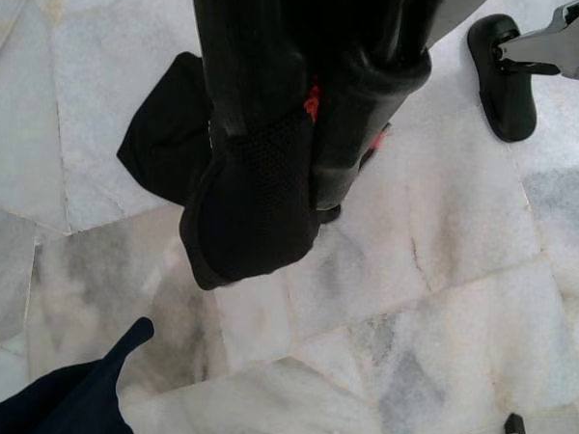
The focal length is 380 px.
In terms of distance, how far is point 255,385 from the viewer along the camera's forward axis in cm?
66.6

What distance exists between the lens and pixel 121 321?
2.158ft

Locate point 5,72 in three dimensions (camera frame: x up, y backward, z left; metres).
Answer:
(0.233, -0.617, 0.458)

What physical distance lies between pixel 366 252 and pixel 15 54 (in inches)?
25.67

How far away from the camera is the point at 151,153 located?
621 millimetres

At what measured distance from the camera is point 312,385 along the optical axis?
665mm

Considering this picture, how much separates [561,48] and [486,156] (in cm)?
20.2

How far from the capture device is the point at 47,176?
63.2cm

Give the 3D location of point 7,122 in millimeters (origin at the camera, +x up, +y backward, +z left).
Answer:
(156, -624, 462)

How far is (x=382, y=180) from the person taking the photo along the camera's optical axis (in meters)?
0.629

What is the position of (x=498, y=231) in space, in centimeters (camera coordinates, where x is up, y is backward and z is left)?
(-2.5, -63.7, -34.9)

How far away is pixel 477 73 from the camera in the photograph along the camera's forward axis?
0.609 meters

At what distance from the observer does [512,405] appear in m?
0.666

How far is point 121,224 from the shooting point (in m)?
0.640

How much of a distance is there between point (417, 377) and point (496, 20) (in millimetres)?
586

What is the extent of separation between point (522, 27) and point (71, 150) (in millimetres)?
745

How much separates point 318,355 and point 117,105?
1.760ft

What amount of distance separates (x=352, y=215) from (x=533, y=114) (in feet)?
1.053
